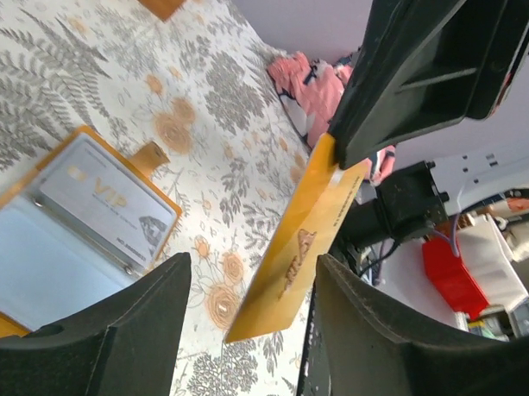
axial distance tip to the gold card near 324,194: 18 mm
distance, fingertips to the card holder near 42,258: 145 mm
TCP lateral offset to the gold card near 324,194: Right by 28 mm
gripper advance to level with the grey VIP card near 91,185: 94 mm
side shift to align with the grey VIP card near 91,185: Left by 113 mm
